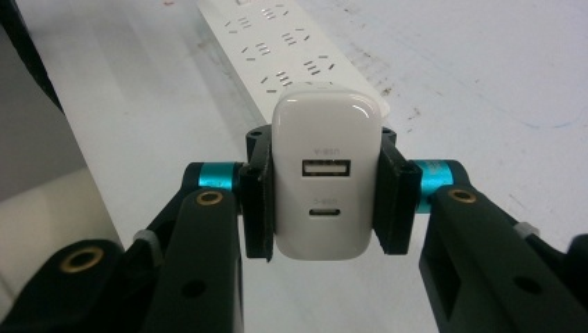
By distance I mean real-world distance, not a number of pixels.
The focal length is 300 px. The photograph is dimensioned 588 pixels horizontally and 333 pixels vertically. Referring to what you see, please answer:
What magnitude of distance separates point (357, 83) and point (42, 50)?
0.33 m

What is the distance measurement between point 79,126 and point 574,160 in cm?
40.2

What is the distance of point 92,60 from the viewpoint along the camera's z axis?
307mm

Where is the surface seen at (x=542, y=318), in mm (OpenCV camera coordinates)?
(37, 23, 45)

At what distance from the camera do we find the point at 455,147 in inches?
9.25

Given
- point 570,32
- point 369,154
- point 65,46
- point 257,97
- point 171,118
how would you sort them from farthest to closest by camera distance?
point 65,46
point 570,32
point 171,118
point 257,97
point 369,154

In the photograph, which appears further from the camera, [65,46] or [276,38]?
[65,46]

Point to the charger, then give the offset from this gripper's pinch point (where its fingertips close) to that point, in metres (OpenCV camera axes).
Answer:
[327, 185], offset (0.002, 0.000, -0.014)

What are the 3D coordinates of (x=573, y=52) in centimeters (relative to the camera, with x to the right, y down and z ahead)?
(26.2, -10.7, 28.1)

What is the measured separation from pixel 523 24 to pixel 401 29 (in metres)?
0.12

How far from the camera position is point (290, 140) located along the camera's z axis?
3.72 inches

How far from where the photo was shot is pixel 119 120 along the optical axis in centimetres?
26.5

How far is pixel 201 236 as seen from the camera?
0.205 ft

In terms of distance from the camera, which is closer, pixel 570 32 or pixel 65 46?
pixel 570 32

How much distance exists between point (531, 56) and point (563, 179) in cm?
13.4

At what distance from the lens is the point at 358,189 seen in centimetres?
9.9

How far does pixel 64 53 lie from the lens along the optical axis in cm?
31.4

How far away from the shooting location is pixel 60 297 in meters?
0.05
